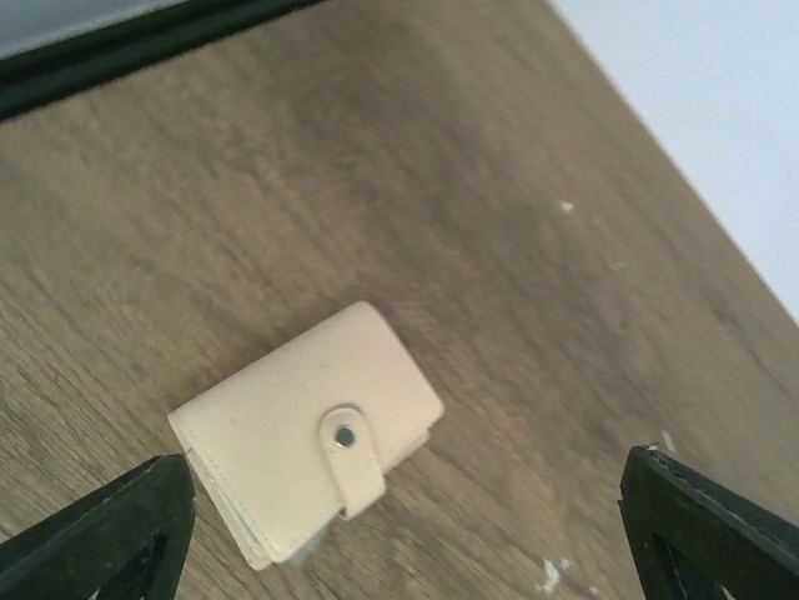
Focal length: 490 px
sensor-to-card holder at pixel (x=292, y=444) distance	0.211m
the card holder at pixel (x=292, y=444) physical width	0.110m
